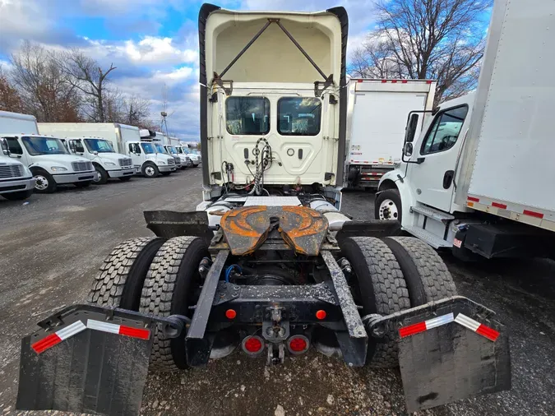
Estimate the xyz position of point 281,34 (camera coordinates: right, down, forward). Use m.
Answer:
(0.07, -2.93, 4.35)

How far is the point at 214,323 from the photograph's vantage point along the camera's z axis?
62.6 inches

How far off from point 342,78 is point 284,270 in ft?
10.9

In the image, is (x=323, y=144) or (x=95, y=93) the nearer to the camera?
(x=323, y=144)

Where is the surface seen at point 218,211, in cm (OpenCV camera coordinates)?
(-70, 4, 304)

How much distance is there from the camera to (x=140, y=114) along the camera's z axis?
42594 millimetres

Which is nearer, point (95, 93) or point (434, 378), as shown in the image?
point (434, 378)

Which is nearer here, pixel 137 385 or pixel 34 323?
pixel 137 385

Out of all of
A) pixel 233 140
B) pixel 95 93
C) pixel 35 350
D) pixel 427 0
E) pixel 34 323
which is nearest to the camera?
pixel 35 350

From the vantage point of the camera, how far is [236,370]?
86.4 inches

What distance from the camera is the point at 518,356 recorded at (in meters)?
2.38

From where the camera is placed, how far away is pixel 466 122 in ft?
12.0

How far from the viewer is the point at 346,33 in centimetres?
395

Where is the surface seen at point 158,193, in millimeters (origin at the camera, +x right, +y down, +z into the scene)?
(-5178, -625, 11211)

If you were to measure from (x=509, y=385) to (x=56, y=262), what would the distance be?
225 inches

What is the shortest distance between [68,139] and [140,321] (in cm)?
1585

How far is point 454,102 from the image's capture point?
4094 mm

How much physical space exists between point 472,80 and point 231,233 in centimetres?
2222

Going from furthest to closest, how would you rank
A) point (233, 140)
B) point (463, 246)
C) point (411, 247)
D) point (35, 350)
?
point (233, 140)
point (463, 246)
point (411, 247)
point (35, 350)

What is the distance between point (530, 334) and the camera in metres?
2.68

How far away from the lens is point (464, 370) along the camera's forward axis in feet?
4.88

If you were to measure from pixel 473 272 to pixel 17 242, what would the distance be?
8.31 metres

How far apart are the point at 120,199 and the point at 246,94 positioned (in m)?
7.89
